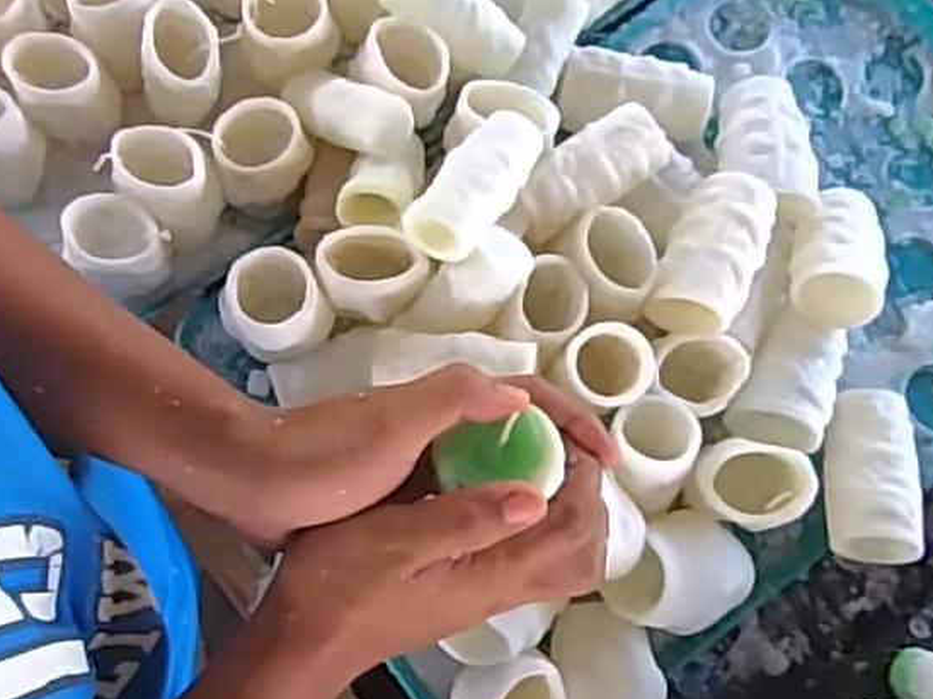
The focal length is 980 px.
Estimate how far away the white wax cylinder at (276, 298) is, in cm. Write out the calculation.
Edge pixels: (244, 254), (298, 356)
Physical size: about 8.6 cm
Apparent size = sqrt((298 - 244)^2 + (356 - 254)^2) = 115 px
Depth = focal length * physical size / apparent size = 980 * 8.6 / 115 = 73.3 cm
